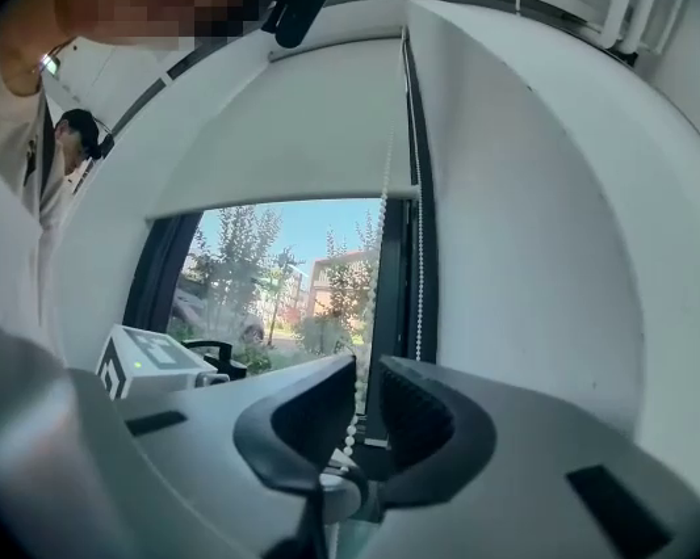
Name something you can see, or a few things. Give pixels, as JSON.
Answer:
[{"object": "window", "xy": [277, 298]}, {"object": "roller blind", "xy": [277, 127]}]

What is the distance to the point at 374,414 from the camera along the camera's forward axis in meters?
0.252

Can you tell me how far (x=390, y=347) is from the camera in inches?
10.82

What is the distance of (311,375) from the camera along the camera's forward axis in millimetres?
84

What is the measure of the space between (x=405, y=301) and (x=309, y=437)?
241mm

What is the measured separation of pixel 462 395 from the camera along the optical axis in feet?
0.199

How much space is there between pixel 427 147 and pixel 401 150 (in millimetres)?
50

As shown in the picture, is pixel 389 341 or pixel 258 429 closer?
pixel 258 429

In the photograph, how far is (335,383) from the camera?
8.8 cm

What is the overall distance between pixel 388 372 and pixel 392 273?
0.723 ft

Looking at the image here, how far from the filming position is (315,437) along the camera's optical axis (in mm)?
76

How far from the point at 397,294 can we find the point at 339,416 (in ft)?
0.722

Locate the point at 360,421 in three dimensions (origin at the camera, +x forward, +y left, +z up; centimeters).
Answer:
(25.5, -1.2, -20.5)

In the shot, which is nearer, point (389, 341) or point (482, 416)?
point (482, 416)

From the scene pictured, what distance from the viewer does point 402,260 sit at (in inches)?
12.03

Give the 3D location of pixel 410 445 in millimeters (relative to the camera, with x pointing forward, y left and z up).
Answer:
(73, -25, -76)

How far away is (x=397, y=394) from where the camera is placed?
0.086 metres

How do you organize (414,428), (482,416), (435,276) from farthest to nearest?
(435,276)
(414,428)
(482,416)
